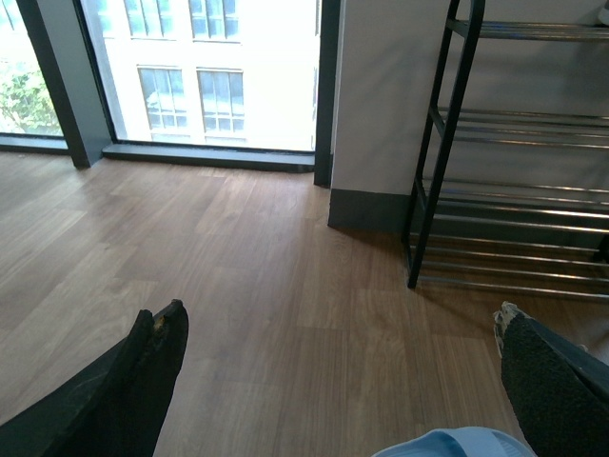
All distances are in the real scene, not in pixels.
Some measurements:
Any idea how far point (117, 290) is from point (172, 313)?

about 85.3 centimeters

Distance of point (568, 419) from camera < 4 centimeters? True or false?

false

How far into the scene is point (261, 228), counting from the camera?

about 106.0 centimeters

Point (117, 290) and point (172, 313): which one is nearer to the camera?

point (172, 313)

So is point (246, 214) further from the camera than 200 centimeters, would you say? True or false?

false

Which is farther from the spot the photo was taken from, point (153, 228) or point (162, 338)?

point (153, 228)

